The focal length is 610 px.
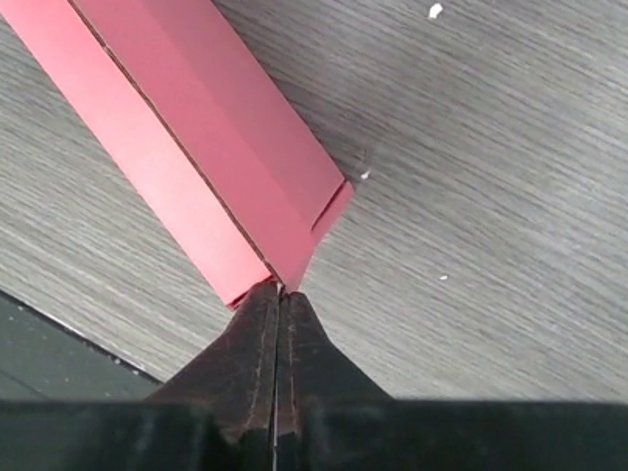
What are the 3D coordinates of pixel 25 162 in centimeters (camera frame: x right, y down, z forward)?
(-12.4, -3.1, 25.5)

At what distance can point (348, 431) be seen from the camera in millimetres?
34

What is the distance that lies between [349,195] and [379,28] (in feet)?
0.20

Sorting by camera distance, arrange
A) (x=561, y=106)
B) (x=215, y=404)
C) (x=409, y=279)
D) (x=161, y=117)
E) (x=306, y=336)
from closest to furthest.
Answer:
1. (x=215, y=404)
2. (x=306, y=336)
3. (x=161, y=117)
4. (x=561, y=106)
5. (x=409, y=279)

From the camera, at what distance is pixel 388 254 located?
23.7 cm

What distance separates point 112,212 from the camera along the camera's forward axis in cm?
25.4

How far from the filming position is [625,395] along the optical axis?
0.24m

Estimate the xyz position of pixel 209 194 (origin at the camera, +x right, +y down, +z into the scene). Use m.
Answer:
(-0.026, -0.010, 0.154)

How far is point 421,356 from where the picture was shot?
0.25m

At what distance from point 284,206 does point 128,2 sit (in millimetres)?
68

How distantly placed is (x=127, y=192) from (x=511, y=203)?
0.497ft

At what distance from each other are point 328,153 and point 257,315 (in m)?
0.12

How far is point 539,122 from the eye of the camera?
0.698ft

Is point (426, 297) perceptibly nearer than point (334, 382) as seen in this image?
No

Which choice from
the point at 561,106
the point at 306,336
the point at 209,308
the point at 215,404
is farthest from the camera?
the point at 209,308

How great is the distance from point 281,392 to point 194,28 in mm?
136

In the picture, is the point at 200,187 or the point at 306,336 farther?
the point at 200,187

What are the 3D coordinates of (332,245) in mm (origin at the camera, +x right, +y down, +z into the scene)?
(7, 4, 241)

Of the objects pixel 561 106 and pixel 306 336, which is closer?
pixel 306 336

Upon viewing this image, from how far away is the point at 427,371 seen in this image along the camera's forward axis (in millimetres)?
249

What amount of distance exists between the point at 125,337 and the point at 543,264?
0.585 feet

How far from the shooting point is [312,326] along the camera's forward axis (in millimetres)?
115

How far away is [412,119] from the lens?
0.22 meters
